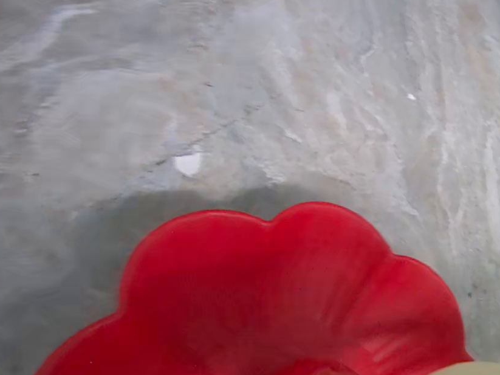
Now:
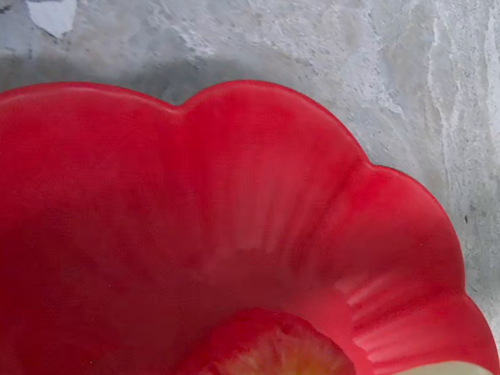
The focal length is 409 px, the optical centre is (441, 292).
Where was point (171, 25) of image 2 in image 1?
[257, 164]
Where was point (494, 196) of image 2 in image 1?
[493, 277]
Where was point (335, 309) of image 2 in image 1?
[365, 362]
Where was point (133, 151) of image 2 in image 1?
[239, 249]
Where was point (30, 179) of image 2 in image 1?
[181, 268]
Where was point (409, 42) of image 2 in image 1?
[423, 162]
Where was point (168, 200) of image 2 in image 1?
[254, 281]
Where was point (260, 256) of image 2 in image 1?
[310, 322]
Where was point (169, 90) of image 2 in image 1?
[254, 206]
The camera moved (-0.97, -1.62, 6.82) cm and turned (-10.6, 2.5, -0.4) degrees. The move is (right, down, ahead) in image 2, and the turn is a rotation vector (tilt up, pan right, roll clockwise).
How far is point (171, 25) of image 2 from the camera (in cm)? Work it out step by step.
In image 1: (257, 164)
Lens distortion: small, but non-square pixels can throw off triangulation
Depth ~ 21.2 cm
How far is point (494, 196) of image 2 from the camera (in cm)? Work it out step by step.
In image 1: (493, 277)
Lens distortion: small, but non-square pixels can throw off triangulation
Depth ~ 36.2 cm
